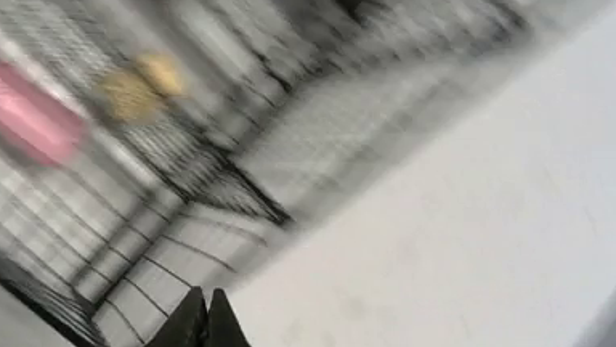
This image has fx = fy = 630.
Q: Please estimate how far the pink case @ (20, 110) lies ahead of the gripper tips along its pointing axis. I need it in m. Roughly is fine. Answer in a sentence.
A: The approach depth from the fingertips to the pink case @ (20, 110) is about 0.15 metres.
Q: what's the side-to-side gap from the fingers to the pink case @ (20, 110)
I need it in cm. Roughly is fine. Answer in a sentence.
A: The sideways correction needed to align the end effector with the pink case @ (20, 110) is 10 centimetres left.
